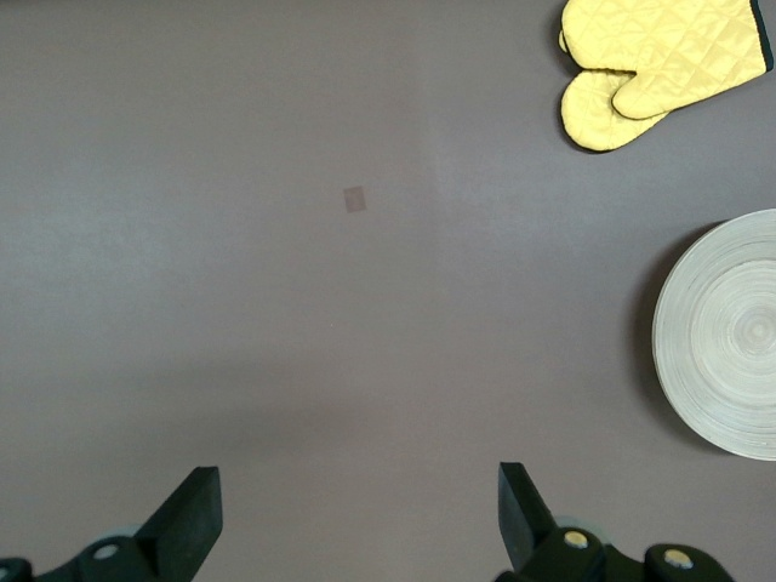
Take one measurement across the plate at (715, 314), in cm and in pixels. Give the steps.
True size ≈ 25.6 cm
Edge pixels: (714, 229), (714, 443)
Size in the image = 443 - 229 = 214 px
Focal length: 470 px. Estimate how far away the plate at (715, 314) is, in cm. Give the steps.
Depth = focal length · true size / size in the image = 470 · 25.6 / 214 = 56.2 cm
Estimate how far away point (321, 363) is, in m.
0.587
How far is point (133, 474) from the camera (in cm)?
59.5
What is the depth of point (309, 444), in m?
0.593
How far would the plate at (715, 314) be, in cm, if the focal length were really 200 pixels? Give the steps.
Depth = focal length · true size / size in the image = 200 · 25.6 / 214 = 23.9 cm
